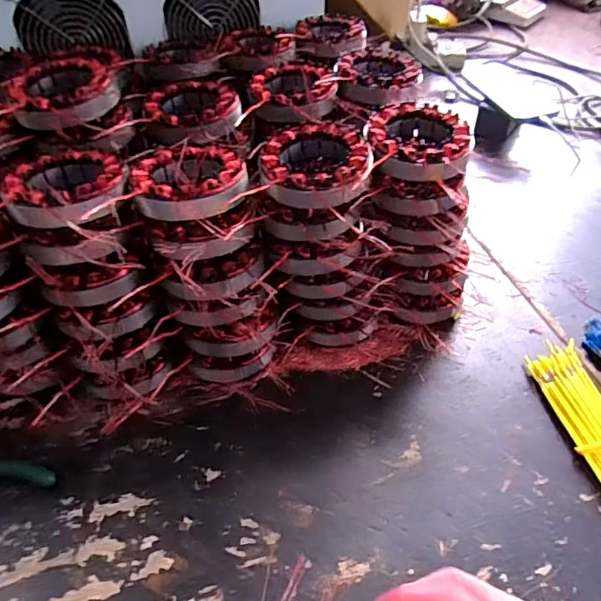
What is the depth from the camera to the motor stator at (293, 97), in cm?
51.0
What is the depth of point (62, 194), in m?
0.371
